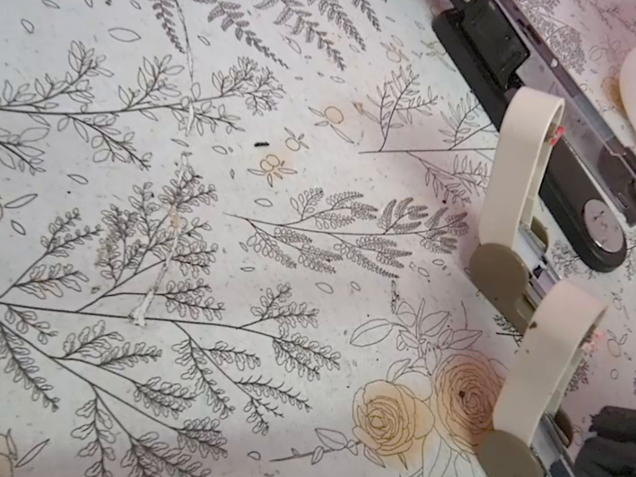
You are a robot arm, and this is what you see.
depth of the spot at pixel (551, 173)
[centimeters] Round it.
28 cm

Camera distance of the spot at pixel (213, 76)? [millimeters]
231 mm

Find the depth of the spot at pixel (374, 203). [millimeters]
237 mm

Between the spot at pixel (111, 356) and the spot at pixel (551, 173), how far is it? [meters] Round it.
0.22 m

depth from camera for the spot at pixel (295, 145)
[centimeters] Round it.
23 cm

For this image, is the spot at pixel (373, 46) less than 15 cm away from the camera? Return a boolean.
False

